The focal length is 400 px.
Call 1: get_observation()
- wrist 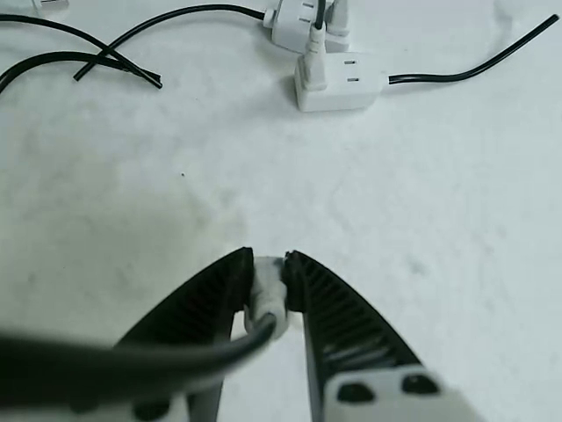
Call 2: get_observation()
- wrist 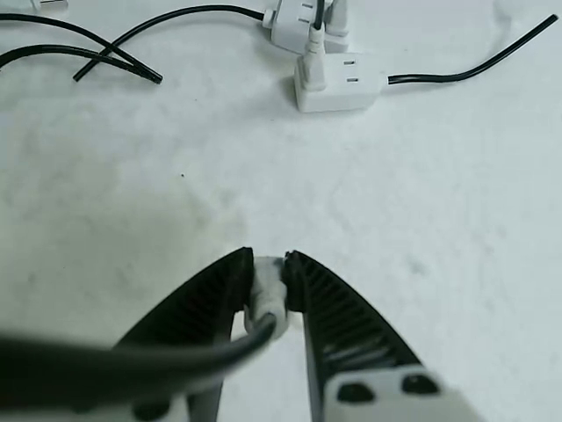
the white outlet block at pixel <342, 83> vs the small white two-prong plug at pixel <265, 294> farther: The white outlet block
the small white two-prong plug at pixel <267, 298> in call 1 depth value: 0.119 m
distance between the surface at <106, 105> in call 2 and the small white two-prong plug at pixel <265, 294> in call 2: 0.172 m
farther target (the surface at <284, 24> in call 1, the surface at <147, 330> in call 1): The surface at <284, 24> in call 1
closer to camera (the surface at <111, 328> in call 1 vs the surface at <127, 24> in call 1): The surface at <111, 328> in call 1
